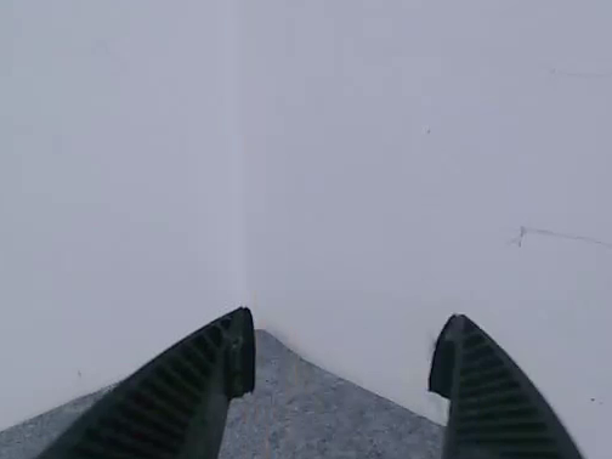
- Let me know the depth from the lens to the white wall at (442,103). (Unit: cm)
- 38.9cm
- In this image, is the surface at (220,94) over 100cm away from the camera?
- no
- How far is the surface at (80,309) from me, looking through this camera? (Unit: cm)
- 48.6cm
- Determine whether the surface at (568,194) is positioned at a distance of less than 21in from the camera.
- yes
